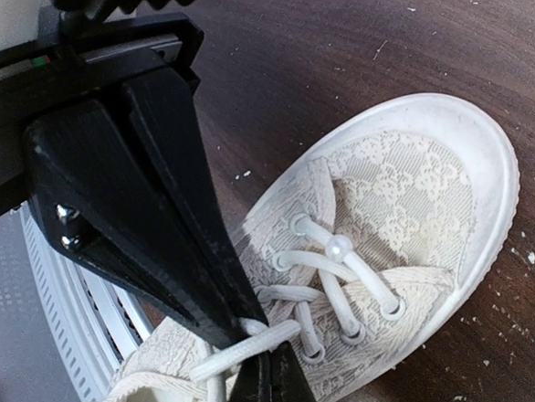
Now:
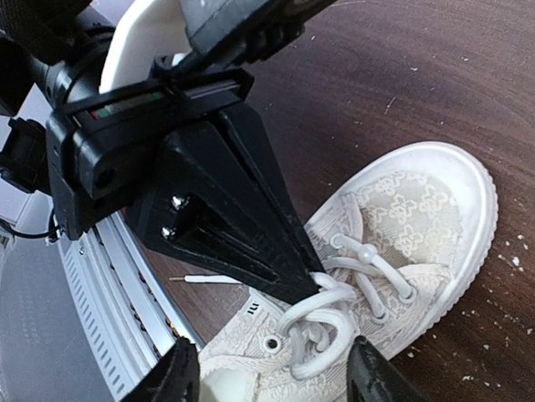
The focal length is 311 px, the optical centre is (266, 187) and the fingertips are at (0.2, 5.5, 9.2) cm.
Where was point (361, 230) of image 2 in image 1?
[334, 212]
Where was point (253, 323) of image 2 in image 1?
[187, 334]
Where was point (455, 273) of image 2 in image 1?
[460, 281]
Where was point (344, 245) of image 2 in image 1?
[308, 233]
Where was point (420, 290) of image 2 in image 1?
[411, 302]
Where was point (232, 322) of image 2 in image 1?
[164, 324]
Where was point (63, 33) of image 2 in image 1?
out of view
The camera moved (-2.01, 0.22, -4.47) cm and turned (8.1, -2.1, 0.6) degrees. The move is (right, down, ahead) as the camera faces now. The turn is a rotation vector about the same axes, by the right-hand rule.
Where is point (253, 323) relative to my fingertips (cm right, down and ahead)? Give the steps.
Same point in image 1: (187, 334)
Lens distortion: noticeable, but triangulation still works here
With the camera's turn undone = (187, 334) rotated by (-8.1, 2.1, -0.6) degrees = (195, 391)
Shift in y = 391 - 323 = 68 px
Pixels from centre = 391 - 187 = 204 px
Depth = (focal length × move down - pixels from centre × move ahead) / shift = (311 × 0.22 - 204 × (-4.47)) / 68 = (68.42 - (-911.88)) / 68 = 980.3 / 68 = 14.4 cm
Right of the camera ≈ -0.7 cm
Down from the camera ≈ 6.8 cm
From the fingertips = (right, down, depth) - fingertips = (-0.7, 6.8, 14.4) - (0.2, 5.5, 9.2) = (-0.9, 1.3, 5.2) cm
Is that point where the fingertips would close? no
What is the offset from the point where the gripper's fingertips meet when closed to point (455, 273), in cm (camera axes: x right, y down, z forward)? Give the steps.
Same point in image 1: (460, 281)
Lens distortion: noticeable, but triangulation still works here
With the camera's turn undone = (460, 281) rotated by (-8.1, 2.1, -0.6) degrees = (489, 332)
Shift in y = 332 - 273 = 59 px
Pixels from centre = 332 - 187 = 145 px
Depth = (focal length × move down - pixels from centre × move ahead) / shift = (311 × 0.22 - 145 × (-4.47)) / 59 = (68.42 - (-648.15)) / 59 = 716.57 / 59 = 12.1 cm
Right of the camera ≈ 8.7 cm
Down from the camera ≈ 4.0 cm
From the fingertips = (right, down, depth) - fingertips = (8.7, 4.0, 12.1) - (0.2, 5.5, 9.2) = (8.5, -1.5, 2.9) cm
Is that point where the fingertips would close? no
